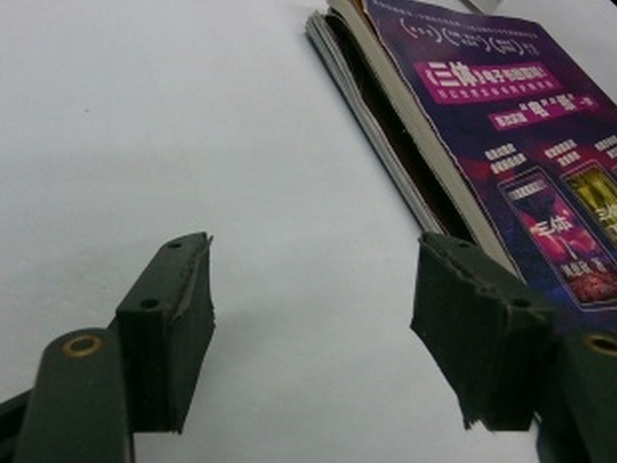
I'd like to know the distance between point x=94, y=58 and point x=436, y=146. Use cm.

13.9 centimeters

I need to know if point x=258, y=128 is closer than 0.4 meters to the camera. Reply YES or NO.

YES

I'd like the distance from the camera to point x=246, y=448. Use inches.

4.4 inches

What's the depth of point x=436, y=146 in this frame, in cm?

17.9 centimeters

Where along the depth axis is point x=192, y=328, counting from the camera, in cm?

8.0 centimeters

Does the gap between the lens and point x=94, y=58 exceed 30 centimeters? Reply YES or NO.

NO

